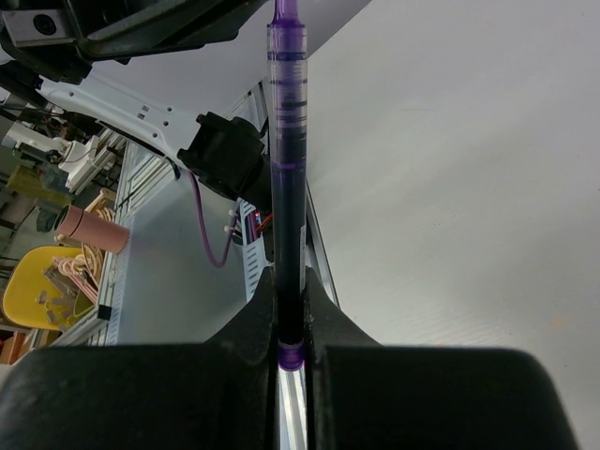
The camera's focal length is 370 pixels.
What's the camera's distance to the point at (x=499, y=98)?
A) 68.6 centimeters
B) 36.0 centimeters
B)
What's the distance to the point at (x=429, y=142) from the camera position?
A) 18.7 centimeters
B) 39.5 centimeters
B)
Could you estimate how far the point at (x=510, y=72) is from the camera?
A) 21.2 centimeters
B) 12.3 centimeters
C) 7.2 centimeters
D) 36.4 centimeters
D)
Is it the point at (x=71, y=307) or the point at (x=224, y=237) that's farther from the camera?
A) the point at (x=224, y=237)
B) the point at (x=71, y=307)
B)
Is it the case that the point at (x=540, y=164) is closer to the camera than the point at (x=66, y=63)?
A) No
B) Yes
A)
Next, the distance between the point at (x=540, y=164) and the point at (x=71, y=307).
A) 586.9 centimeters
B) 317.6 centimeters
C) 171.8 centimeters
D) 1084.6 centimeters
C)
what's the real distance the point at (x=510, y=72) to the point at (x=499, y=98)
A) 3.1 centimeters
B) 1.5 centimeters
A)
